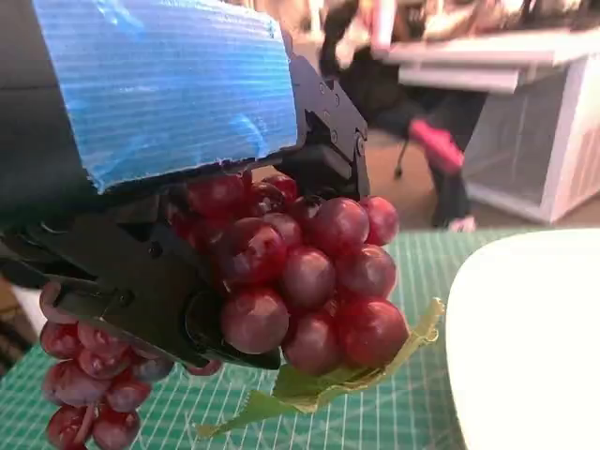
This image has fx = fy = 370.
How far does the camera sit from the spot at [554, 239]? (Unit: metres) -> 0.249
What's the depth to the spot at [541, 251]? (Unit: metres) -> 0.248
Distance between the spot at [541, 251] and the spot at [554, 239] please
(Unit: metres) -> 0.013
